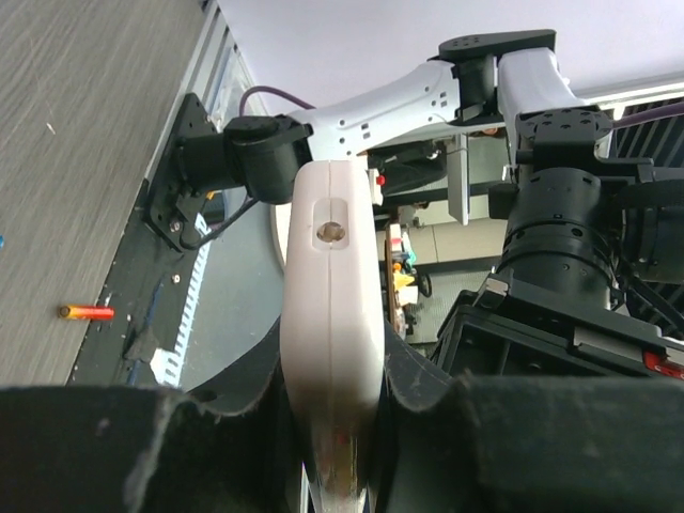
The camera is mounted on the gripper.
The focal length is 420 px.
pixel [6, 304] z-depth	10.3 inches
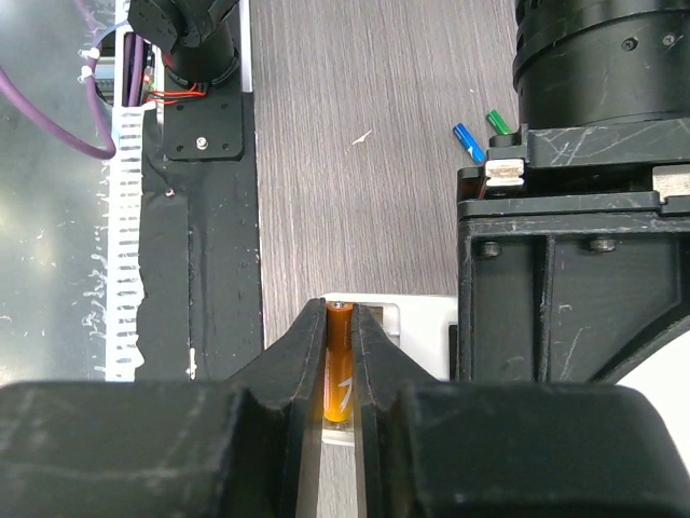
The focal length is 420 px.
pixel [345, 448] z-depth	13.5 inches
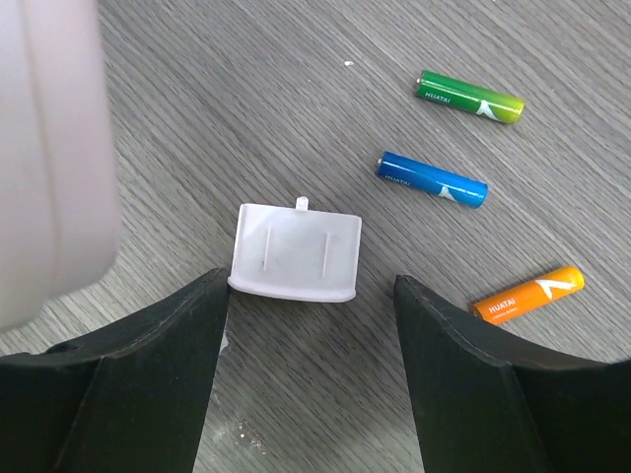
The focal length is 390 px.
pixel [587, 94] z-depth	6.4 inches
